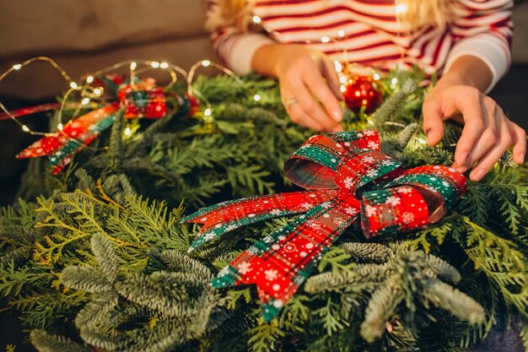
> How broad is the red christmas ball ornament (cm)?
About 5.5 cm.
